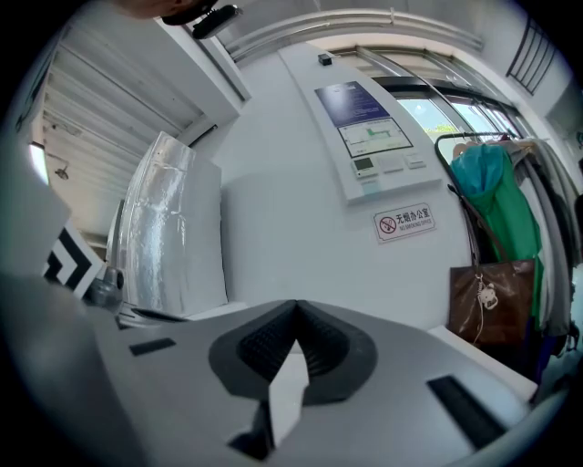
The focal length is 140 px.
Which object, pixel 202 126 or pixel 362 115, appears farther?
pixel 202 126

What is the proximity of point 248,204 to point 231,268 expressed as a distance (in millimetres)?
316

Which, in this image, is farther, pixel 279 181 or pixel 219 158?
pixel 219 158

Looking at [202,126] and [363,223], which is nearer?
[363,223]

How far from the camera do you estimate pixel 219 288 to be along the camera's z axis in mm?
483

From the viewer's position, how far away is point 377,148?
0.469m

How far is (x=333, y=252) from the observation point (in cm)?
49.4

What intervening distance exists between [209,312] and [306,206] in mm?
536

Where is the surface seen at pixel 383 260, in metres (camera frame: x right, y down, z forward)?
(0.317, 0.098, 0.436)

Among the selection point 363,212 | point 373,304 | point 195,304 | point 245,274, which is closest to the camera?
point 195,304

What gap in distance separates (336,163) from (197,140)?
1392 mm

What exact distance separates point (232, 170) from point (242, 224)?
37.5 centimetres

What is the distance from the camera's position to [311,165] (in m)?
0.587

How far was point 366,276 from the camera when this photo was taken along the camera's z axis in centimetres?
44.2

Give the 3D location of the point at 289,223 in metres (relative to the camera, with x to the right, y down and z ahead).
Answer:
(-0.023, -0.041, 0.565)

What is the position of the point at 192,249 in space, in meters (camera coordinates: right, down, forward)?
(-0.359, 0.058, 0.417)

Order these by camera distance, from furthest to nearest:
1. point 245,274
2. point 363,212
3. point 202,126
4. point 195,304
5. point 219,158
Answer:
point 202,126, point 219,158, point 245,274, point 363,212, point 195,304

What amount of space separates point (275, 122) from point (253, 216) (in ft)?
2.061

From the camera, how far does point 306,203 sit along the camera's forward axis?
0.560 meters

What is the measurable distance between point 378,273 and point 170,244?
69.6cm

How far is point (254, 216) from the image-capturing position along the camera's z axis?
62.2cm

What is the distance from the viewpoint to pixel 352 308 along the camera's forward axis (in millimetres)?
431

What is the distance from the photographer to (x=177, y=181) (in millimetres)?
396
